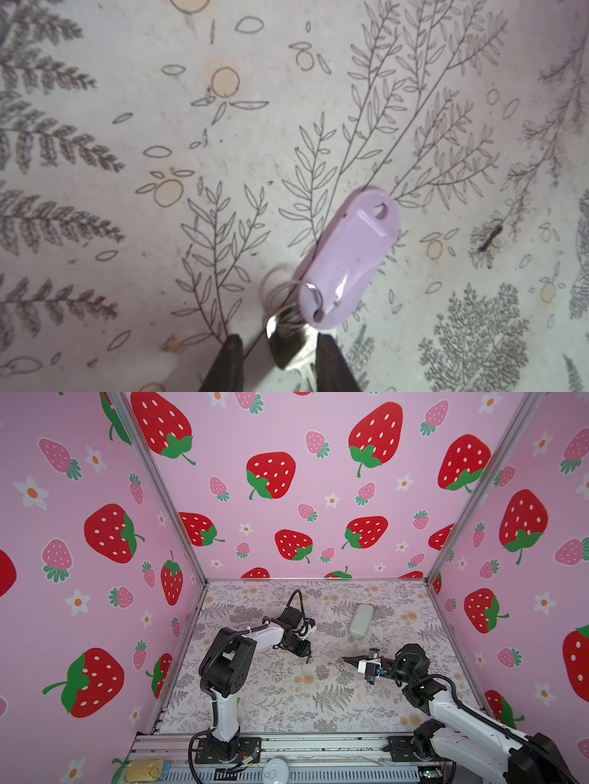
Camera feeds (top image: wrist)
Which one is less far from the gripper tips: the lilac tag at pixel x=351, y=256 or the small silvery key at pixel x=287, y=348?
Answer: small silvery key
